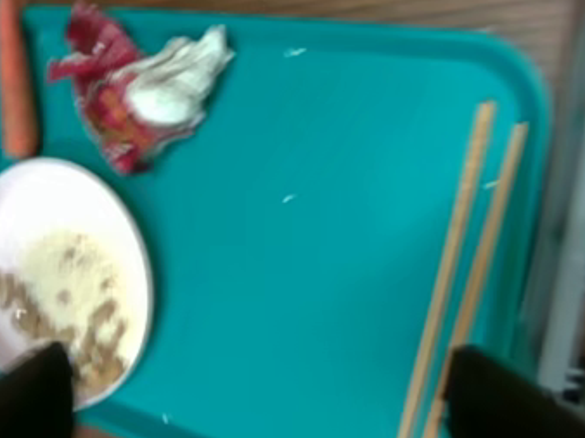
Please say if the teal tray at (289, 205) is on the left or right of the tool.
right
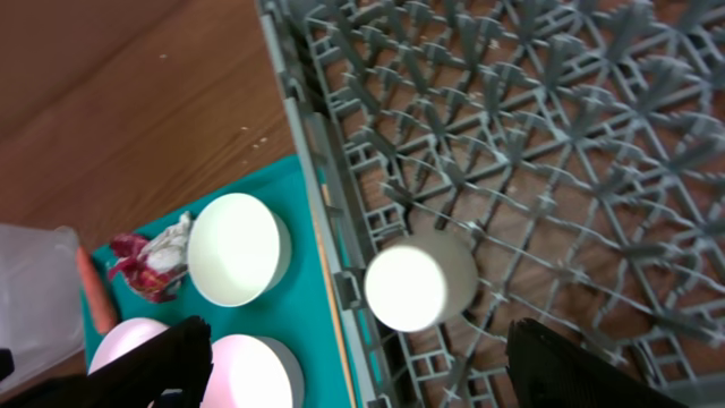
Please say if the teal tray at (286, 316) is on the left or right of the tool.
left
